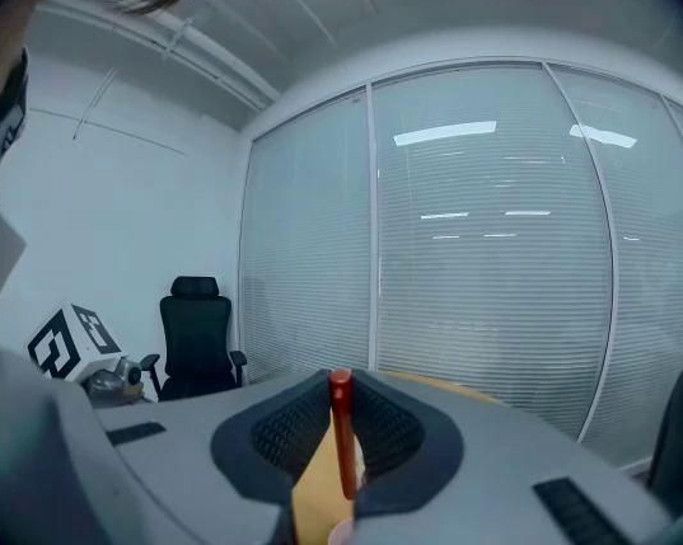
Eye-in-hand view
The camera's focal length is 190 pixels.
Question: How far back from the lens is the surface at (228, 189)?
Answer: Approx. 151.1 cm.

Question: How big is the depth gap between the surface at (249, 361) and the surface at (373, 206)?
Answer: Approx. 42.1 cm.

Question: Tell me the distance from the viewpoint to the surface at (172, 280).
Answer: Approx. 114.0 cm.

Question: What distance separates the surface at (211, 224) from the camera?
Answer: Approx. 140.4 cm.

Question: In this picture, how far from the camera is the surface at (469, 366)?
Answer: Approx. 67.4 cm.

